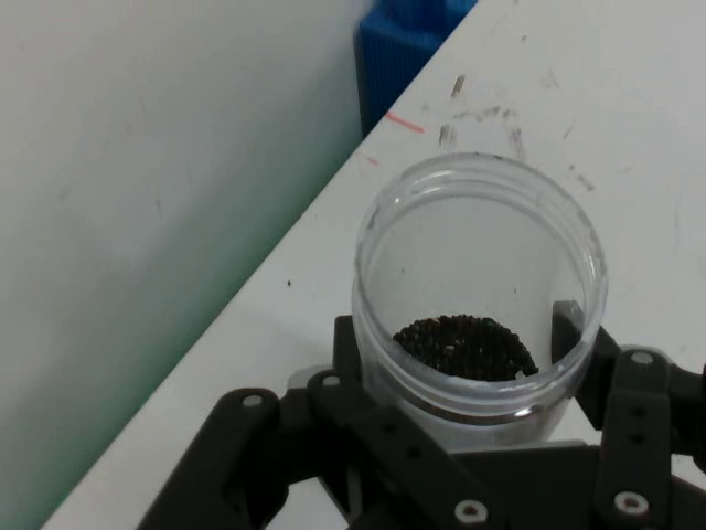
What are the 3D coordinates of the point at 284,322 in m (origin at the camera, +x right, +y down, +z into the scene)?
(-0.042, 0.035, 0.399)

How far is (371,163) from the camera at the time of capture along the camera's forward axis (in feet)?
1.51

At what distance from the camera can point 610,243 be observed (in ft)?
1.35

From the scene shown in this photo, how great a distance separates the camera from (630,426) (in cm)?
11.6

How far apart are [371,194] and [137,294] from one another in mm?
227

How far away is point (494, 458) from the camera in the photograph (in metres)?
0.12

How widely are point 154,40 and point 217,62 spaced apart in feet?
0.23

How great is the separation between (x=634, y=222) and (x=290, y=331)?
0.733ft

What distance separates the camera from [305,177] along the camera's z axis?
706mm

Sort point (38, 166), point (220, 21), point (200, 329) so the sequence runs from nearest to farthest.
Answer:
point (38, 166) → point (220, 21) → point (200, 329)

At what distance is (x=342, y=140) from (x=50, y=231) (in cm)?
37.1

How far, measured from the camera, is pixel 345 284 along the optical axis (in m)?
0.41

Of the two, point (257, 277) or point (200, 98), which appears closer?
point (257, 277)

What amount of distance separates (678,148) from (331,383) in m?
0.39

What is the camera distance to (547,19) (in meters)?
0.52

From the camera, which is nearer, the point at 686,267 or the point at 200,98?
the point at 686,267

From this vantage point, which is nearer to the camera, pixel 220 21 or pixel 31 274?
pixel 31 274

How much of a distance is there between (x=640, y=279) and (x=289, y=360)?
0.694 ft

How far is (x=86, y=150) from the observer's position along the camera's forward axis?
449mm

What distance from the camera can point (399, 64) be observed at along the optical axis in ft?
2.21

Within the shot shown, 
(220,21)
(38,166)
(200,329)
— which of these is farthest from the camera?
(200,329)

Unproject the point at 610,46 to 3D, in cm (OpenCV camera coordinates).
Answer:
(19.1, -16.2, 50.2)

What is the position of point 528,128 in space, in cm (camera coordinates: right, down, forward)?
(12.1, -9.4, 46.6)
